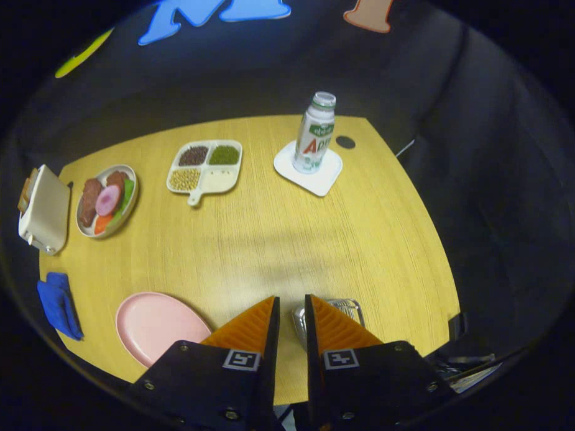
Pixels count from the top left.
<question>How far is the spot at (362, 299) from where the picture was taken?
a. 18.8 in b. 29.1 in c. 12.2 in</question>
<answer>c</answer>
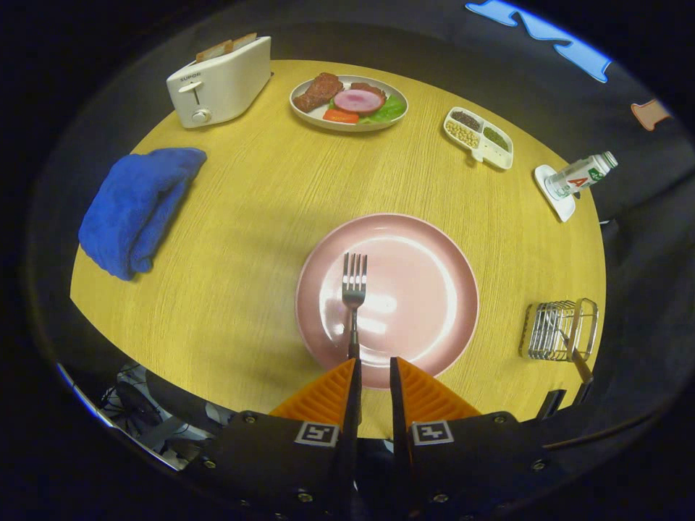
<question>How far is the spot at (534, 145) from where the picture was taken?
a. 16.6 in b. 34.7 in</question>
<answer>a</answer>
